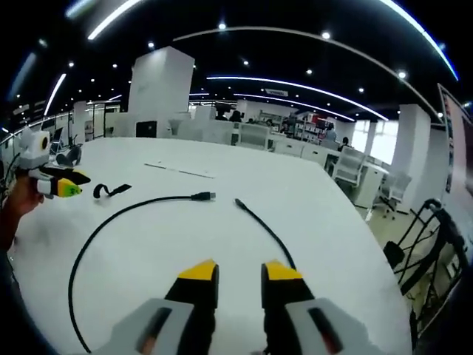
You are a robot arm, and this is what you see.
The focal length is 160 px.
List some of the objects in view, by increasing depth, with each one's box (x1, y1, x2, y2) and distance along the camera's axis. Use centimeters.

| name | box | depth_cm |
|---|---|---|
| white office chair | [332, 146, 366, 187] | 188.6 |
| white office chair | [238, 124, 270, 150] | 219.6 |

